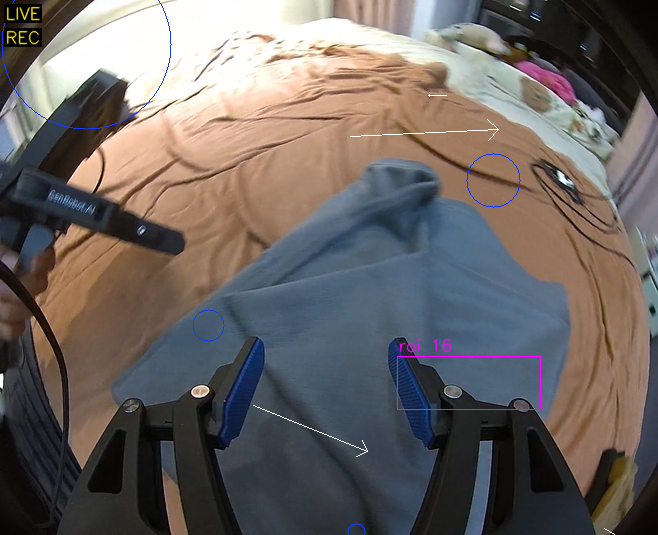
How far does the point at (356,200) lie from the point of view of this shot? 23.4 centimetres
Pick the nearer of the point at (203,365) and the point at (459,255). the point at (203,365)
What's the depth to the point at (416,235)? 22.7 centimetres
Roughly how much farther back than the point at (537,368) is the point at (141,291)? 4.1 centimetres
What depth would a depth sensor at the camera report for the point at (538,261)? 25.3 centimetres
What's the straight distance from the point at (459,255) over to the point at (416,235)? 4.5 centimetres
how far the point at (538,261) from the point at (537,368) 15.3 centimetres
